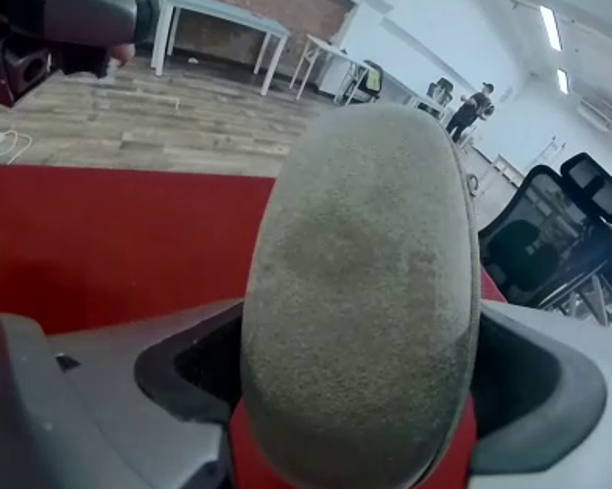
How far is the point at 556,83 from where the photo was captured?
295.3 cm

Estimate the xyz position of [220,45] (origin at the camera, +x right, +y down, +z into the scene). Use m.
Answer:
(-1.264, -2.456, 2.367)

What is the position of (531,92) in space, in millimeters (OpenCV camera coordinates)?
(6204, -3962, 3689)

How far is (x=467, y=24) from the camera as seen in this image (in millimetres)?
2422

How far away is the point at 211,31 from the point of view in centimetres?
217.4

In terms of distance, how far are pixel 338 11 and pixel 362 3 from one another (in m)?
0.370

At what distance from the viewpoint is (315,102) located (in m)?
2.916

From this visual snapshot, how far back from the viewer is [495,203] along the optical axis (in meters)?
3.572

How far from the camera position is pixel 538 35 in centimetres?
189.4

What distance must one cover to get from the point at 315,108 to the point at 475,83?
4.336 meters

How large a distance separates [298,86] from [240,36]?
1.108 m

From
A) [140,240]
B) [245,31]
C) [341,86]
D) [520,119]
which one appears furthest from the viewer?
[520,119]

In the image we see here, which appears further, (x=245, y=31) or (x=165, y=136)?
(x=245, y=31)

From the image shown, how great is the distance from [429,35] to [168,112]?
4200mm

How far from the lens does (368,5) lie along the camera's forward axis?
2.083 meters

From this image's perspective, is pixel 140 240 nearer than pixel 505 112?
Yes

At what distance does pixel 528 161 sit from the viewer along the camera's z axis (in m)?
4.352

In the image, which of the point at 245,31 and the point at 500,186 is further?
the point at 500,186

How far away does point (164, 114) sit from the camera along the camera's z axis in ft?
5.310

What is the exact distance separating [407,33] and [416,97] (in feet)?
3.875

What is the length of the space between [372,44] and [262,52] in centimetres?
176.3

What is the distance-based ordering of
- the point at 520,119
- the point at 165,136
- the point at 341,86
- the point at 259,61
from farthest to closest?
1. the point at 520,119
2. the point at 341,86
3. the point at 259,61
4. the point at 165,136

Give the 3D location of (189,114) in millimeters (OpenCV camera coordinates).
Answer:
(-1030, -1021, 1737)
